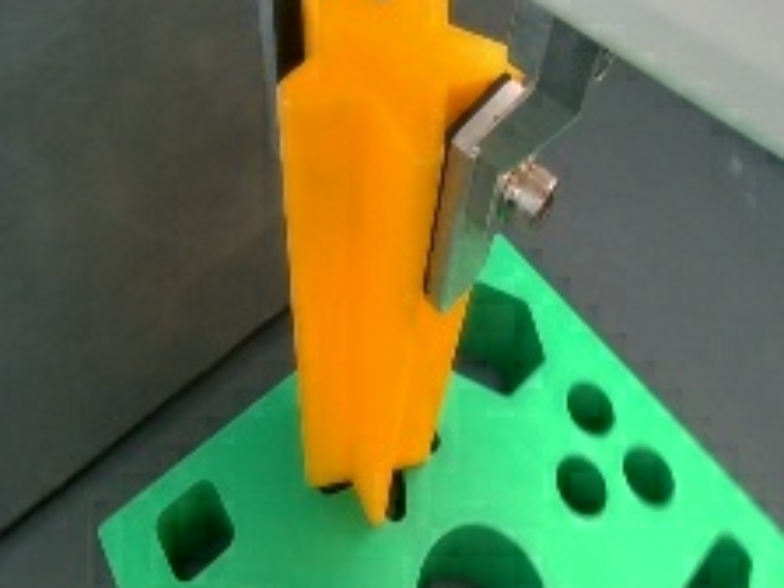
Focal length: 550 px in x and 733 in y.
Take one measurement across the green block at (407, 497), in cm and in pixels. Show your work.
True size ≈ 25.0 cm
Edge pixels: (141, 497), (743, 497)
Size in pixels = 743 − 141 = 602 px
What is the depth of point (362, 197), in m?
0.131
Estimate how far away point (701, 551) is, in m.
0.216
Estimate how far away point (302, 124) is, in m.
0.120
